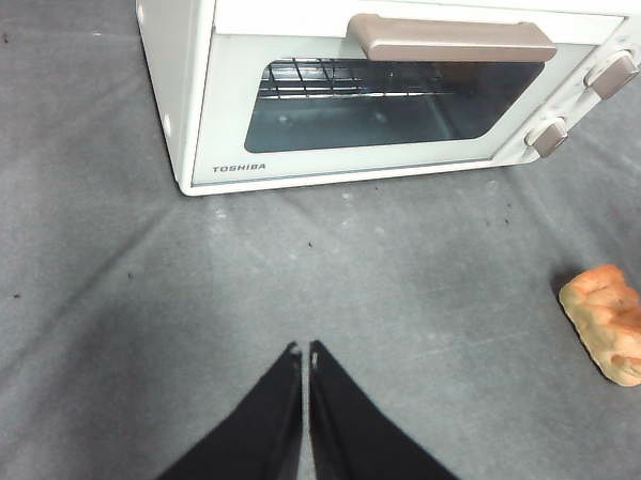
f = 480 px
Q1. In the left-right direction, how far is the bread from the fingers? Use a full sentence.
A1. The TCP must translate sideways to align with the bread, by 25.4cm to the right.

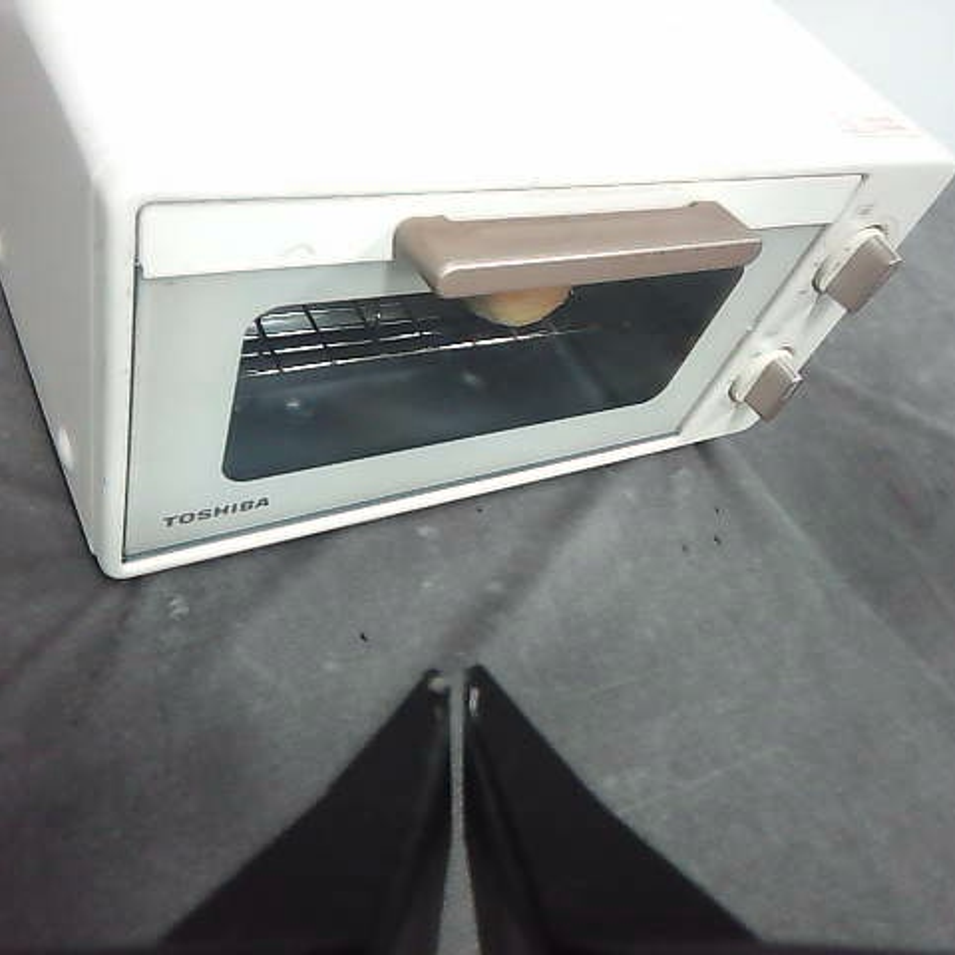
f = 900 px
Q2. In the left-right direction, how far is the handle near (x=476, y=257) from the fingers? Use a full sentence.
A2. The TCP must translate sideways to align with the handle, by 0.5cm to the right.

